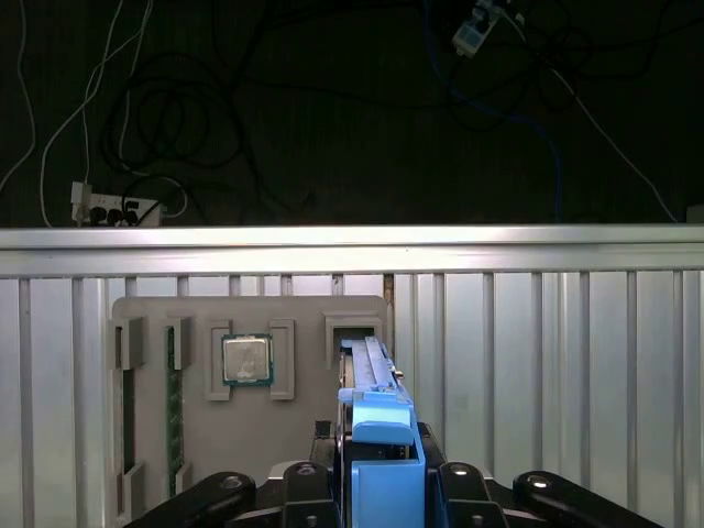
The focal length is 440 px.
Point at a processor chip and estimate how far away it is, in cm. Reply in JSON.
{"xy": [246, 360], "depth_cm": 31.6}
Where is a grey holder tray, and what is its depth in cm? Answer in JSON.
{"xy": [154, 314], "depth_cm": 32.4}
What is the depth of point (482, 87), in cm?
117.6
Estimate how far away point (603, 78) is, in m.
1.193
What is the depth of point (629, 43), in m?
1.193
